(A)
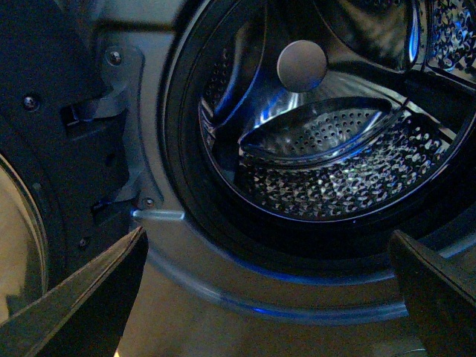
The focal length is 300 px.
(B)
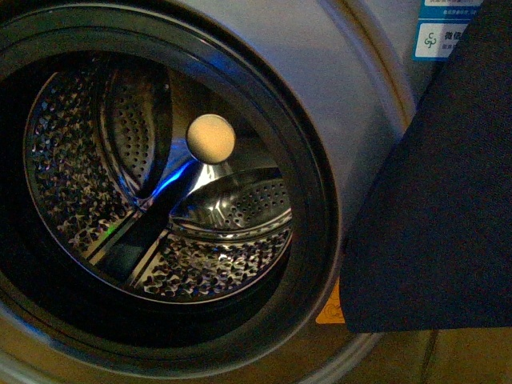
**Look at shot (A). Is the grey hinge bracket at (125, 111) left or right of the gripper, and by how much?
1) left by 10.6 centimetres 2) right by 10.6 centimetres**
1)

